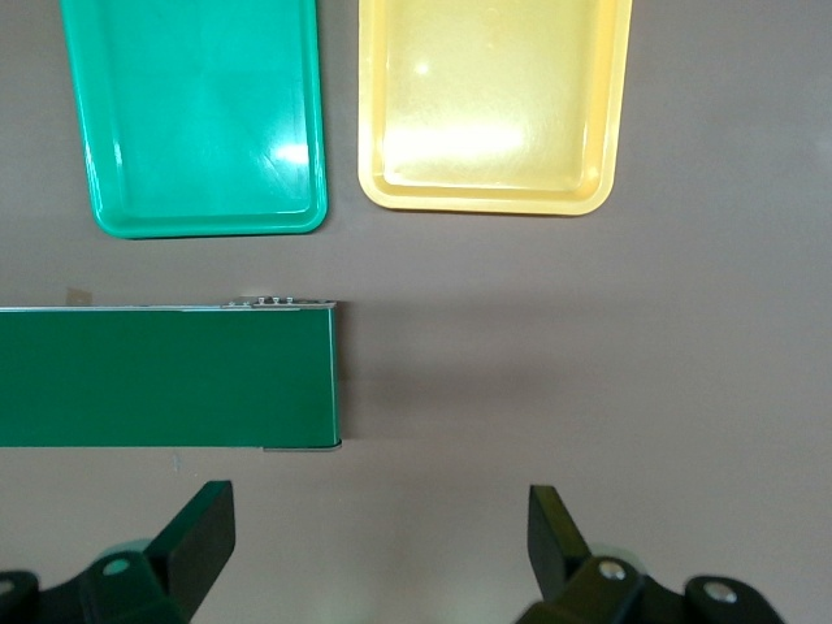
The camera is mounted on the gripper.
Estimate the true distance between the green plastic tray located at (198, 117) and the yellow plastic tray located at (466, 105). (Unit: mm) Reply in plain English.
Straight line: 285 mm.
